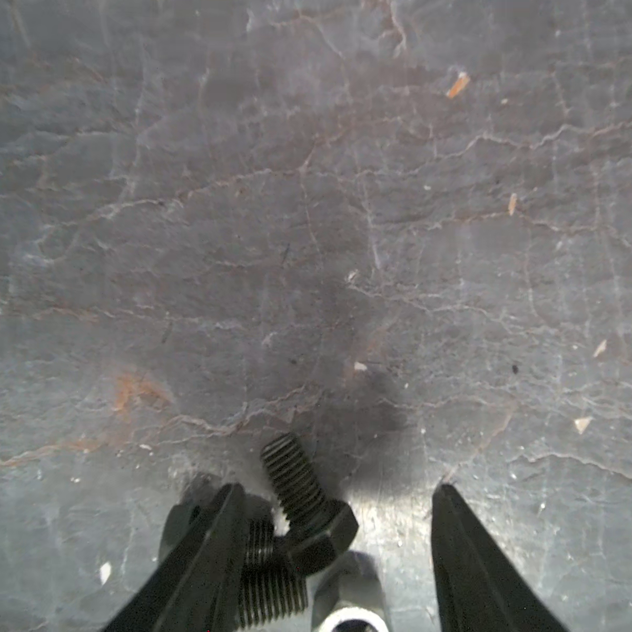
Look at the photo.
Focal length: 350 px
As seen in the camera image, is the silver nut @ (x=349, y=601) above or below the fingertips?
The silver nut @ (x=349, y=601) appears below the fingertips in the camera image.
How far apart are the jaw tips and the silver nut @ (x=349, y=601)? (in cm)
The gap is 3.8 cm.
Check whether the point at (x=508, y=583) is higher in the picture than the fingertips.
No.
